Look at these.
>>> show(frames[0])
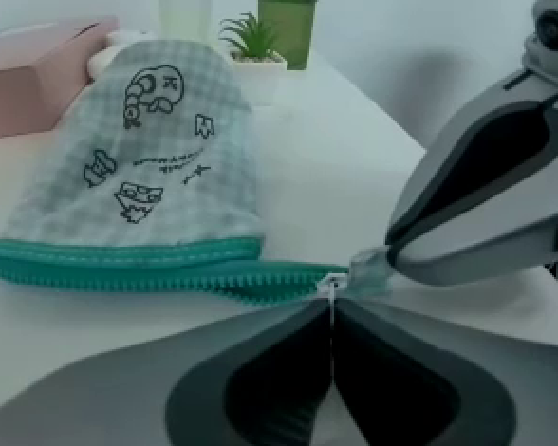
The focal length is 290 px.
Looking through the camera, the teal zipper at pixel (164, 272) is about 11.4 cm away.
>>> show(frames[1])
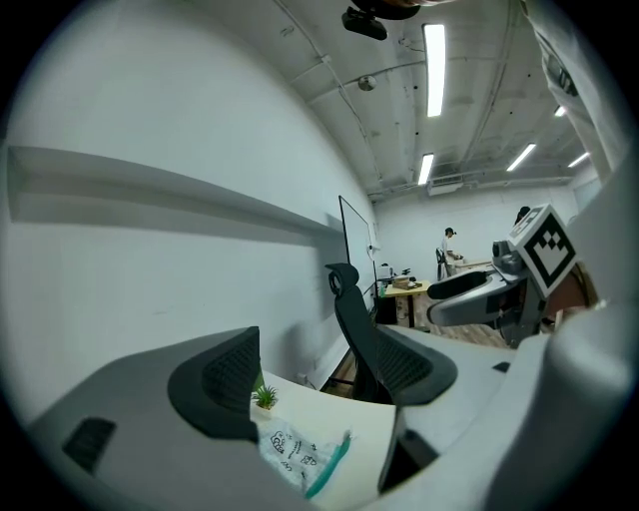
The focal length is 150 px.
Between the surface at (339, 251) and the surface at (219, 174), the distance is 152.2 cm.
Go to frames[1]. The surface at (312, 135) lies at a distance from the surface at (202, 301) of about 163.0 cm.
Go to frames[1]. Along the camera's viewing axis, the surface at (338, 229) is 145.3 cm out.
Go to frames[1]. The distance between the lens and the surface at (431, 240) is 366.4 cm.
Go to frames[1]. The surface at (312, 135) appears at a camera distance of 127.5 cm.
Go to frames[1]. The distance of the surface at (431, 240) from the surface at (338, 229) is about 372.5 cm.
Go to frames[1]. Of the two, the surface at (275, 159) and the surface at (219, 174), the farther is the surface at (275, 159).
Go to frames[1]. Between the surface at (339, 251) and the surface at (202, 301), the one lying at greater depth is the surface at (339, 251).
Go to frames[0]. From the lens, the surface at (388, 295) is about 13.8 cm away.
